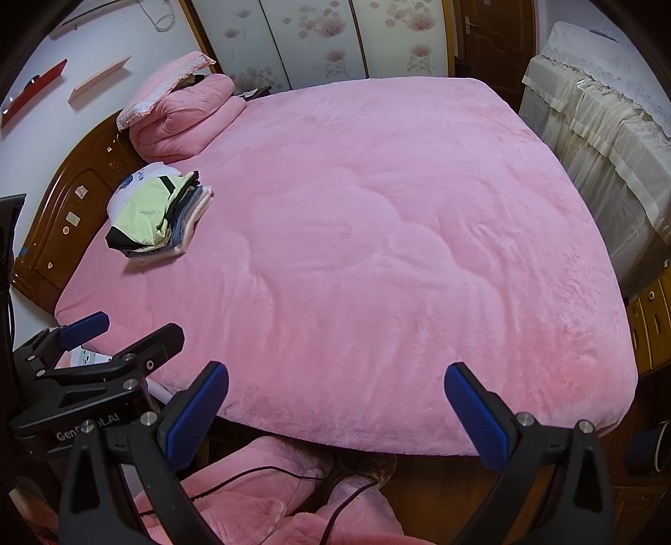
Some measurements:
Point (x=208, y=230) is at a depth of 64.7 centimetres.
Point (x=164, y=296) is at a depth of 56.7 centimetres.
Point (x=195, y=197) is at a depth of 68.3 centimetres.
